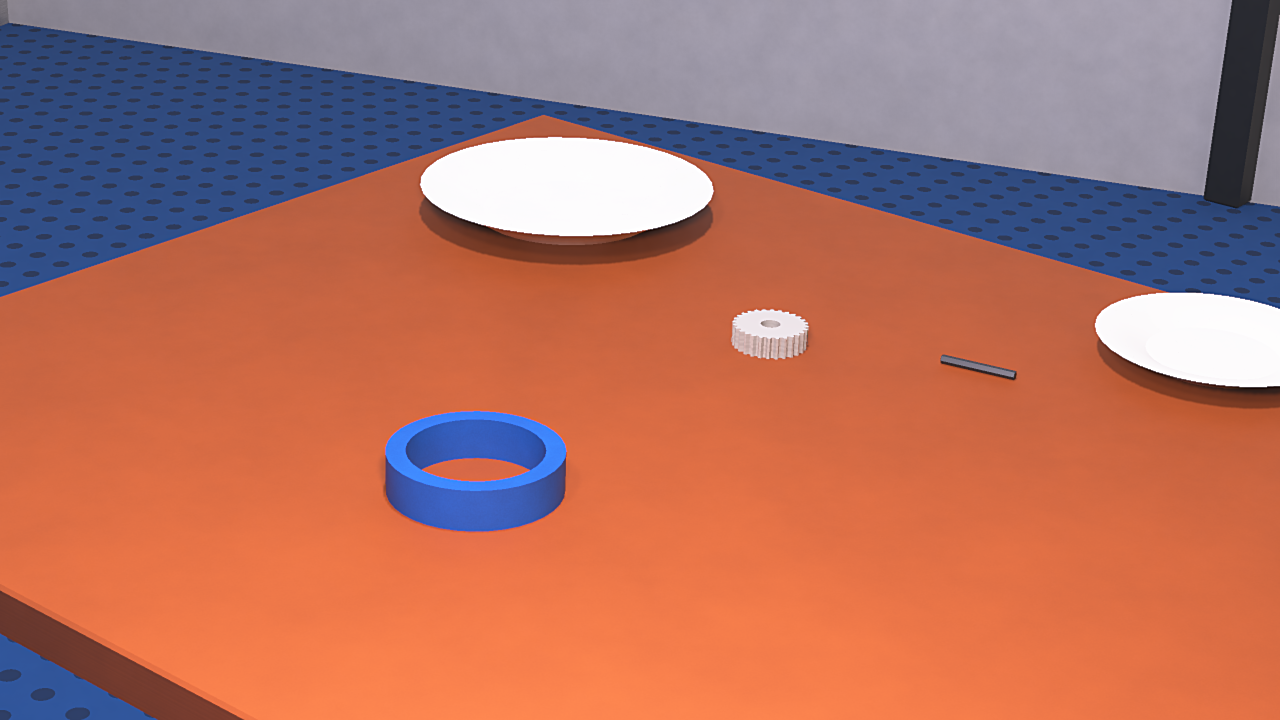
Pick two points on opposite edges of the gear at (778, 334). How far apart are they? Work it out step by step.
Physical size ≈ 4.7 cm
Endpoints: (732, 334), (807, 334)
Apparent size = 807 - 732 = 75 px
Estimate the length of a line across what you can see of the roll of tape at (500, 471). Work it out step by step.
Physical size ≈ 9.5 cm
Endpoints: (386, 471), (565, 471)
Apparent size = 565 - 386 = 179 px
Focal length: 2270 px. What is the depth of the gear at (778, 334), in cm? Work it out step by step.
Depth = focal length * physical size / apparent size = 2270 * 4.7 / 75 = 142.3 cm
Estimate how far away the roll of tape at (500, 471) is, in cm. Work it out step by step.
Depth = focal length * physical size / apparent size = 2270 * 9.5 / 179 = 120.5 cm
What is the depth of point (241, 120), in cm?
392.0
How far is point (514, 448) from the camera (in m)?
1.260
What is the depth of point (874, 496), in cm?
124.3
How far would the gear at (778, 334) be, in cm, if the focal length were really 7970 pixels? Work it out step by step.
Depth = focal length * physical size / apparent size = 7970 * 4.7 / 75 = 499.5 cm
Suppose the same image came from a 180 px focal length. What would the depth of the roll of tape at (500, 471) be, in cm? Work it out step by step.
Depth = focal length * physical size / apparent size = 180 * 9.5 / 179 = 9.6 cm
